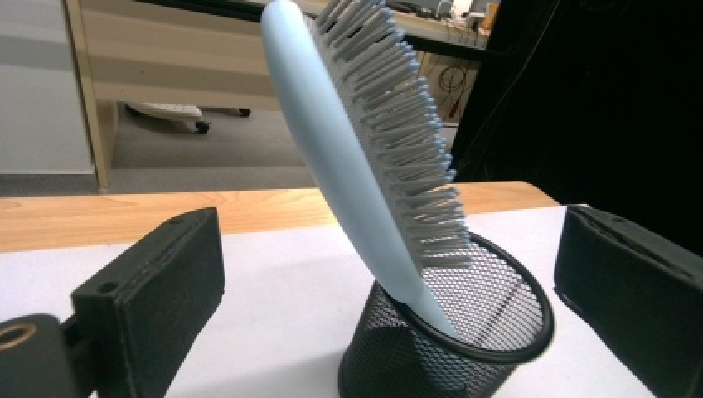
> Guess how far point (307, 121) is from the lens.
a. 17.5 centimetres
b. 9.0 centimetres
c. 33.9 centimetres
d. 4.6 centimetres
b.
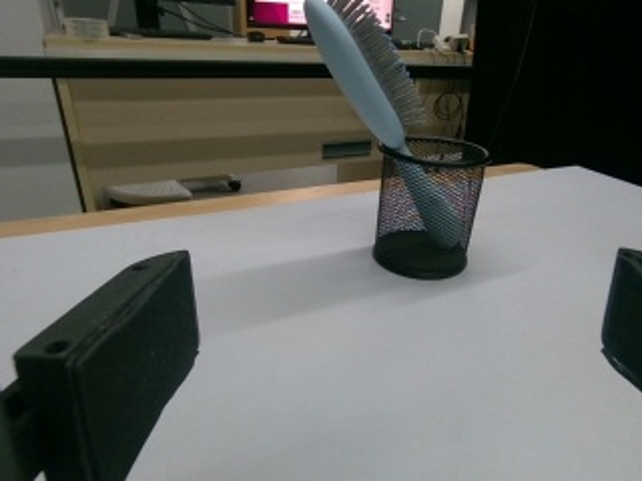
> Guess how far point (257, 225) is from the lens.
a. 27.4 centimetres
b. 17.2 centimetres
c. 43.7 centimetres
c.
